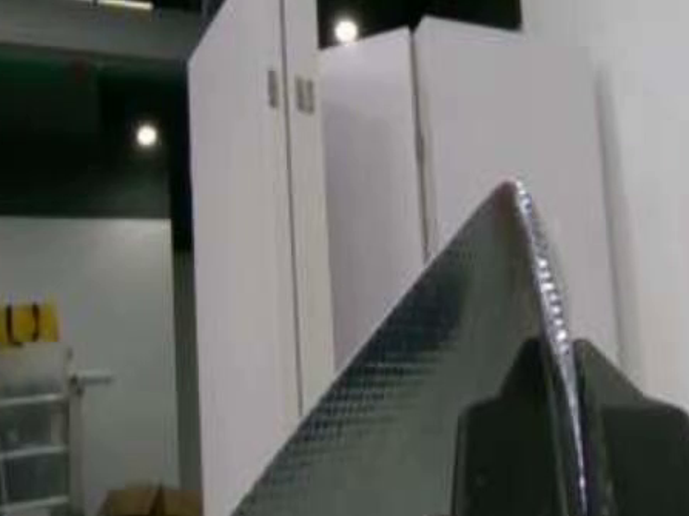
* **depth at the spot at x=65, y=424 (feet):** 13
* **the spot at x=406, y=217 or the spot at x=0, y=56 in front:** spot at x=406, y=217
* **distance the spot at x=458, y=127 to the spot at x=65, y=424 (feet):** 10
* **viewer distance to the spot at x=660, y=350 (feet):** 5
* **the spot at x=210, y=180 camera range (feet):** 5
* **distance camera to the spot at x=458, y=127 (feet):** 5
